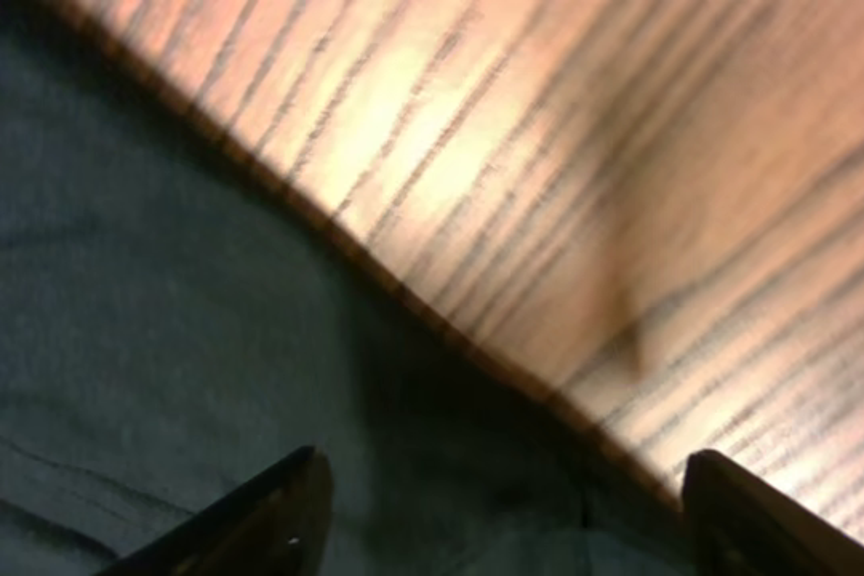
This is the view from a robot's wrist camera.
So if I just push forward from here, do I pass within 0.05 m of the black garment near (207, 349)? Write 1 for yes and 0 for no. 0
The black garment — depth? ~0.126 m
